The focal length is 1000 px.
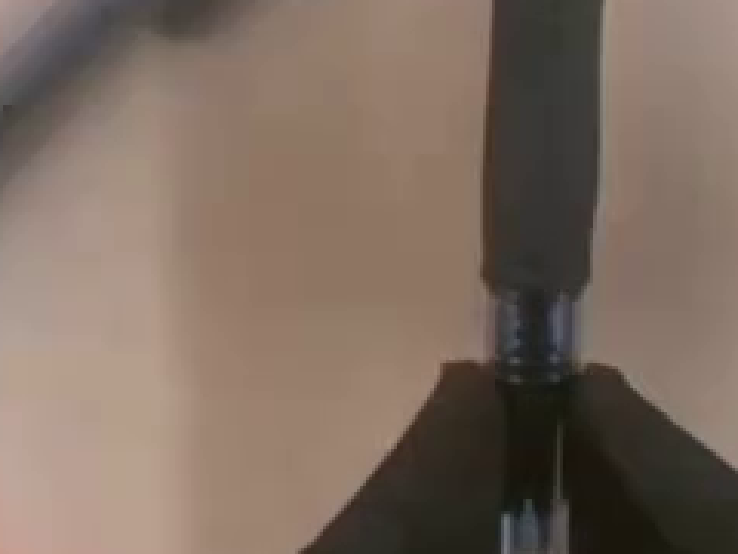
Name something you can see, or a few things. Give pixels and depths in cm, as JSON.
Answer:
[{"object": "black rubber grip", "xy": [542, 112], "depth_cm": 9.5}]

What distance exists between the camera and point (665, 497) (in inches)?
2.91

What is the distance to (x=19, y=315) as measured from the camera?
132 mm

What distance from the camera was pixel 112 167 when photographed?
12.4cm

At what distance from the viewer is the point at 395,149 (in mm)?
119

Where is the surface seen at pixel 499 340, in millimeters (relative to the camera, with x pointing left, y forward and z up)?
(-13, 99, -6)

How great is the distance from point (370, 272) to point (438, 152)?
0.02 m

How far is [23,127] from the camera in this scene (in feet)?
0.40

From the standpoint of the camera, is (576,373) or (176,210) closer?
(576,373)

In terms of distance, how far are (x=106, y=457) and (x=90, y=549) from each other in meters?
0.01

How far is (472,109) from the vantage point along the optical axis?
11.6cm

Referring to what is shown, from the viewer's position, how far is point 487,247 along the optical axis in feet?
0.33

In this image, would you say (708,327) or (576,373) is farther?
(708,327)

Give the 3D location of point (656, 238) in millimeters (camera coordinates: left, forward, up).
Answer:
(-34, 118, 5)

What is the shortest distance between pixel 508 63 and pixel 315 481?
0.07 metres

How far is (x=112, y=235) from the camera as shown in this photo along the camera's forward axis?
0.416 feet
